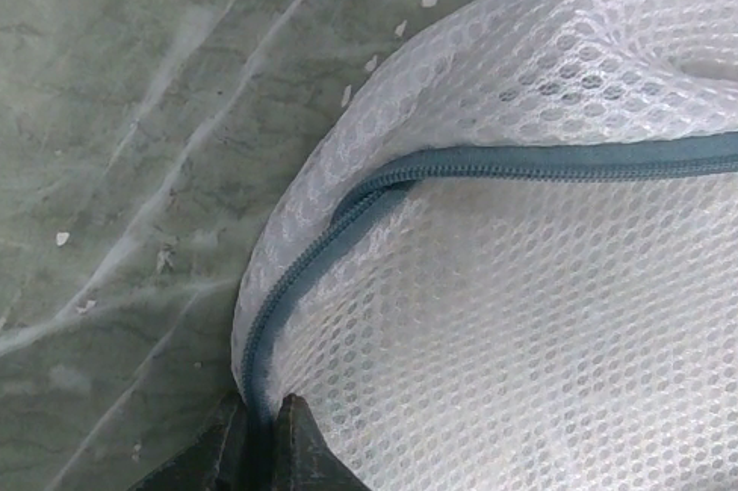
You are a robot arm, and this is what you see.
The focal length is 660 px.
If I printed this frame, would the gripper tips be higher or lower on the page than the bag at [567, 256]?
Lower
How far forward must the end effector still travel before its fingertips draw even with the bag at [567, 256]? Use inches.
Roughly 1.0 in
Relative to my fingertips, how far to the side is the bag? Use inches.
2.6 in to the right
